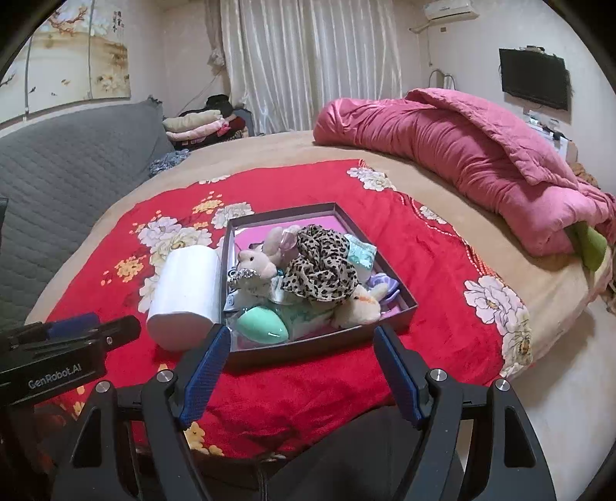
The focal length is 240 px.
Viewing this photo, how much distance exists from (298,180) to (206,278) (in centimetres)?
50.5

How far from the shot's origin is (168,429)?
0.050 metres

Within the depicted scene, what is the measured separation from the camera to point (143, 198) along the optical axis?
0.801 metres

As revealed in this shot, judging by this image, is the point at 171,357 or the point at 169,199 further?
the point at 169,199

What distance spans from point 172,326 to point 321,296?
17.0 centimetres

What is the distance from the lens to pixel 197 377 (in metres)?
0.077

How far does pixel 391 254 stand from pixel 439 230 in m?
0.144

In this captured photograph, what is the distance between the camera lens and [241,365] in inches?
9.42

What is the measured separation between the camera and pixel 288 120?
2536mm

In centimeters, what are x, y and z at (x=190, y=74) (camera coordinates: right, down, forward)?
(-135.3, -225.6, 190.8)

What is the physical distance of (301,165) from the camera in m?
0.790

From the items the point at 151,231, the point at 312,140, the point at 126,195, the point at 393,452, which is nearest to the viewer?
the point at 393,452

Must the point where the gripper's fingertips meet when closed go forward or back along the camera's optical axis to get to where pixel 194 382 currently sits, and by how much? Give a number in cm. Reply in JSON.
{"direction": "back", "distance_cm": 5.5}

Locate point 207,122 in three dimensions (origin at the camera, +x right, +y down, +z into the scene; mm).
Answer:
(-815, -1194, 1628)

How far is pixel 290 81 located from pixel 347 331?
2998 millimetres

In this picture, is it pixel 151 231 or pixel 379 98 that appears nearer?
pixel 151 231

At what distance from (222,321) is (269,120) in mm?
2899

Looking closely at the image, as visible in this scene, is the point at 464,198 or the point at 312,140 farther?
the point at 312,140

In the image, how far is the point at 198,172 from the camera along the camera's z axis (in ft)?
3.171

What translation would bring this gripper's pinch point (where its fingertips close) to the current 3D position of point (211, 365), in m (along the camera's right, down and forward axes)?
(-0.042, 0.008, -0.037)

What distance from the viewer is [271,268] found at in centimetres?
24.8

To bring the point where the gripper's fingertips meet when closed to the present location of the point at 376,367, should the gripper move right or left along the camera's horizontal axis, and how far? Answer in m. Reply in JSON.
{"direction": "right", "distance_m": 0.074}

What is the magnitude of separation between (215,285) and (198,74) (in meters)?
3.052

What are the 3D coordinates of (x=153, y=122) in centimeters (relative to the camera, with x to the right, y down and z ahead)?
(-115.7, -108.2, 130.8)

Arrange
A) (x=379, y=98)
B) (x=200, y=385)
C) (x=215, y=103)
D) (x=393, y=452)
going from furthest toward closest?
(x=379, y=98)
(x=215, y=103)
(x=393, y=452)
(x=200, y=385)

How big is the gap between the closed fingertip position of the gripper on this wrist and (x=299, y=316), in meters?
0.136

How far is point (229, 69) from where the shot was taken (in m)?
1.929
